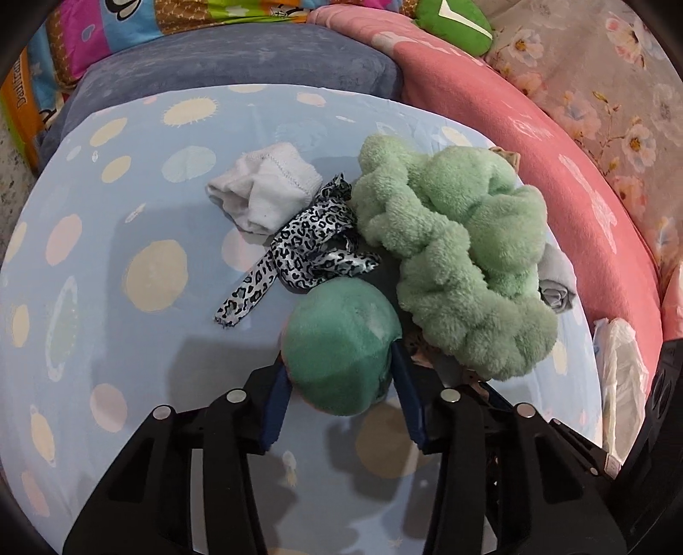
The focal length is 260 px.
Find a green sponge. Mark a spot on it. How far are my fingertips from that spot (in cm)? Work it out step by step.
Where the fingertips would meet: pixel (341, 345), depth: about 13.1 cm
Green sponge: pixel (340, 334), depth: about 10.3 cm
Ahead = object depth - fingertip depth = 10.3 - 13.1 = -2.8 cm
Right of the fingertips: about 0.0 cm
Down from the fingertips: about -1.2 cm
Distance = sqrt(ahead^2 + right^2 + down^2) = sqrt((-2.8)^2 + 0.0^2 + (-1.2)^2) = 3.0 cm
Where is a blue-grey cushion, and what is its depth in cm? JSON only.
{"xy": [281, 58], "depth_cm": 34.0}
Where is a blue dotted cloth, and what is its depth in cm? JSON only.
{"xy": [122, 263], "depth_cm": 12.7}
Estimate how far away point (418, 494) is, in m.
0.113
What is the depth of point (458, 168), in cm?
12.4
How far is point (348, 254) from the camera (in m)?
0.134
